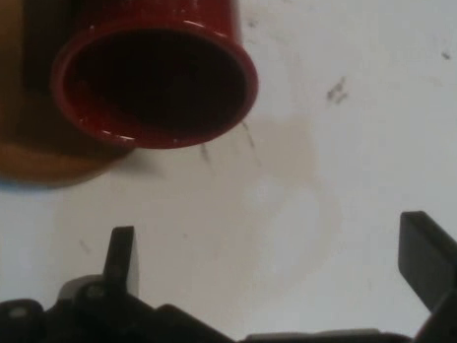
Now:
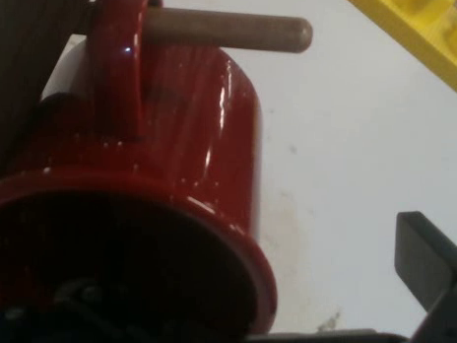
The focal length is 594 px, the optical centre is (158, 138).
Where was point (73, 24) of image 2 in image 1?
out of view
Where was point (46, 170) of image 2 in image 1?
[91, 27]
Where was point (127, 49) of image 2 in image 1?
out of view
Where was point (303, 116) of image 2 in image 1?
out of view
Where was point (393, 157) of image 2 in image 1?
out of view
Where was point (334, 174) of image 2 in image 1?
out of view
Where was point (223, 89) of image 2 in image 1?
out of view
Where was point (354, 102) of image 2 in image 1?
out of view
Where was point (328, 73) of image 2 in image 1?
out of view
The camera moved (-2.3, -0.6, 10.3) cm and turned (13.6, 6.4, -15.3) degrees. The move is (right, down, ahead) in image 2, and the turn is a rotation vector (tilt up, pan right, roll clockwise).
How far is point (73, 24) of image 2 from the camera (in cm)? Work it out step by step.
In image 1: out of view, so can't triangulate
Depth by eye ~ 16.1 cm
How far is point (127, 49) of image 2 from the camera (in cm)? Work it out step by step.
In image 1: out of view, so can't triangulate
Depth by eye ~ 15.3 cm
